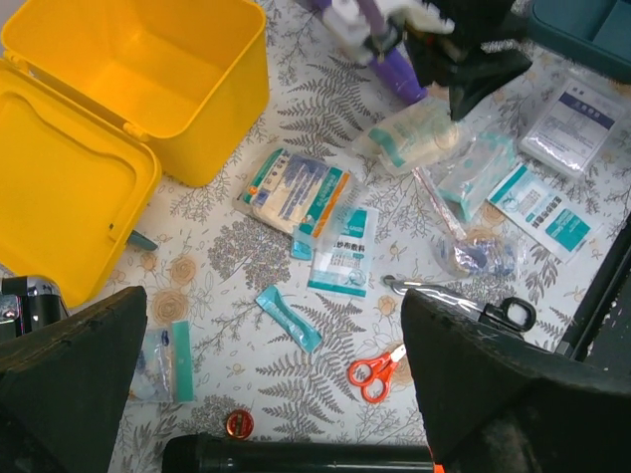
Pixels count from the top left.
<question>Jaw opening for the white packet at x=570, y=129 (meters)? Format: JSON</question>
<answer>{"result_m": 0.069}</answer>
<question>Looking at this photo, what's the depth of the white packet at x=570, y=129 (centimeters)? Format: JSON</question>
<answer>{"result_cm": 44.3}</answer>
